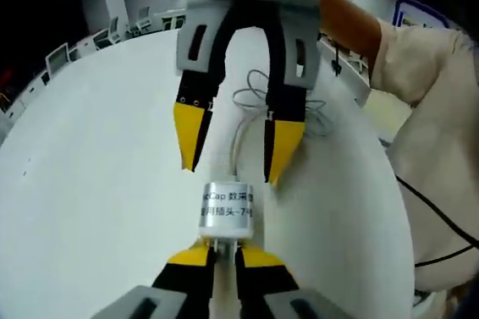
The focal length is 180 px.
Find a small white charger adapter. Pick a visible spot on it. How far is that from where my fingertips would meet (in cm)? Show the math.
Where the fingertips would meet: at (217, 230), depth ≈ 12.4 cm
Small white charger adapter: at (227, 211), depth ≈ 10.4 cm
Ahead = object depth - fingertip depth = 10.4 - 12.4 = -2.0 cm
Right of the fingertips ≈ 0.6 cm
Down from the fingertips ≈ -2.1 cm
Straight-line distance = √(ahead² + right² + down²) = √((-2.0)² + 0.6² + (-2.1)²) = 3.0 cm
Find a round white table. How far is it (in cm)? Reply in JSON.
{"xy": [90, 164], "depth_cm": 18.5}
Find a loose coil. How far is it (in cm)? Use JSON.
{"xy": [250, 99], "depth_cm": 23.2}
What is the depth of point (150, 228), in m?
0.14
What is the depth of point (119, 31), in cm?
229.7
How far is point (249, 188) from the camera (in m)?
0.11
